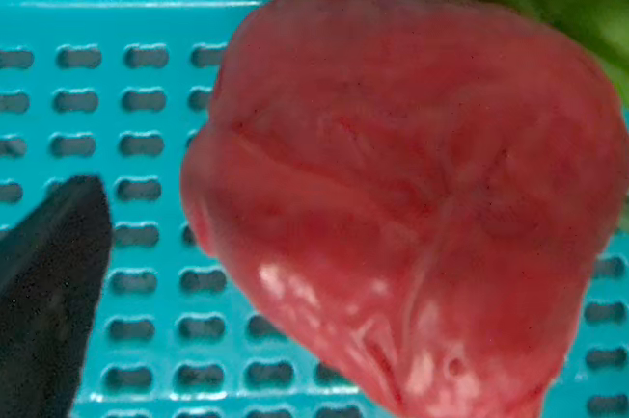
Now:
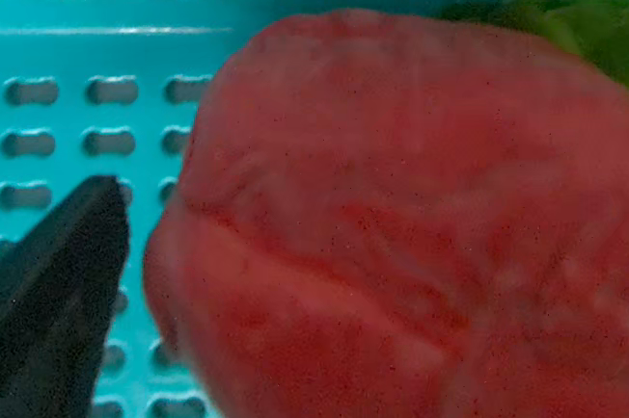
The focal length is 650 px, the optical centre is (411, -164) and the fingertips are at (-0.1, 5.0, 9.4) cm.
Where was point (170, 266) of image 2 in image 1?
[204, 172]
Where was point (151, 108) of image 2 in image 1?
[180, 71]
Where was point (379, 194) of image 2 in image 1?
[366, 111]
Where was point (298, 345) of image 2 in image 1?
[305, 229]
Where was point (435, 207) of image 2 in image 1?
[410, 120]
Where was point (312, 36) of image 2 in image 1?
out of view
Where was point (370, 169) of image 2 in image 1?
[361, 92]
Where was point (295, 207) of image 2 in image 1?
[302, 123]
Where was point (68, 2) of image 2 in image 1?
out of view
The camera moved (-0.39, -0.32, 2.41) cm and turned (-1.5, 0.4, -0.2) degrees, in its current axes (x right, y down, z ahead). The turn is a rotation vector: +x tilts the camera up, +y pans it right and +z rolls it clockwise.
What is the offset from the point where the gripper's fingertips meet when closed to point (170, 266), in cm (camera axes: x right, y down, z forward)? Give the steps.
In image 1: (204, 172)
Lens distortion: small
With the camera's turn undone = (204, 172) rotated by (1.5, -0.4, 0.2) degrees = (201, 151)
Parallax in y = 151 - 266 = -115 px
Pixels from centre = 151 - (-164) = 315 px
Depth = (focal length * move down - pixels from centre * move ahead) / parallax = (650 * (-0.32) - 315 * 2.41) / (-115) = (-208 - 759.15) / (-115) = -967.15 / (-115) = 8.4 cm
Right of the camera ≈ -3.1 cm
Down from the camera ≈ 5.2 cm
Offset = (right, down, depth) - fingertips = (-3.1, 5.2, 8.4) - (-0.1, 5.0, 9.4) = (-3.0, 0.2, -1.0) cm
Between the fingers? maybe
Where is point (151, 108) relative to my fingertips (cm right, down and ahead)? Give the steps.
In image 1: (180, 71)
Lens distortion: small
With the camera's turn undone = (180, 71) rotated by (1.5, -0.4, 0.2) degrees = (176, 52)
Parallax in y = 52 - 108 = -56 px
Pixels from centre = 52 - (-164) = 216 px
Depth = (focal length * move down - pixels from centre * move ahead) / parallax = (650 * (-0.32) - 216 * 2.41) / (-56) = (-208 - 520.56) / (-56) = -728.56 / (-56) = 13.0 cm
Right of the camera ≈ -5.2 cm
Down from the camera ≈ 5.1 cm
Offset = (right, down, depth) - fingertips = (-5.2, 5.1, 13.0) - (-0.1, 5.0, 9.4) = (-5.1, 0.1, 3.6) cm
Between the fingers? no
